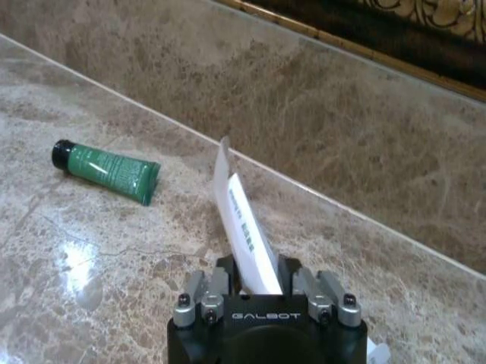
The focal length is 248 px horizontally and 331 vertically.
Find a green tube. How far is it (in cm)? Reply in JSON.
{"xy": [107, 169], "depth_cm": 24.7}
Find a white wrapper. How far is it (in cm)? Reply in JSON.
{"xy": [242, 227], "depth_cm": 19.1}
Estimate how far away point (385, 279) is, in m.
0.244
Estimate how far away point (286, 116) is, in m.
0.270
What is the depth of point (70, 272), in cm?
20.3
